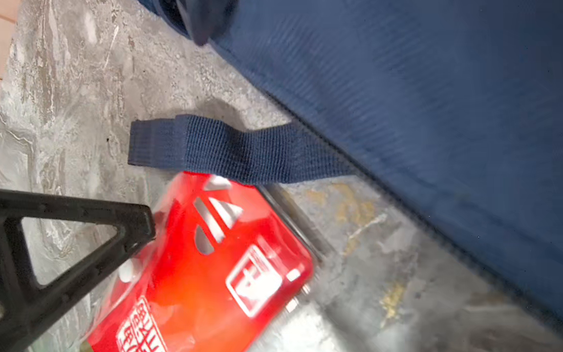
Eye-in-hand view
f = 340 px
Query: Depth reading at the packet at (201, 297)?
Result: 14.3 cm
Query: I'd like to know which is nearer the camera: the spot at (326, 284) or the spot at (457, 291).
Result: the spot at (457, 291)
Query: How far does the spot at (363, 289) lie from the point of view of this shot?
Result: 12.0 cm
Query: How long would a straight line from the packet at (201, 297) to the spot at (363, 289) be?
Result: 6.7 cm
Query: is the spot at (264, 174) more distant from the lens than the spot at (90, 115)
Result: no
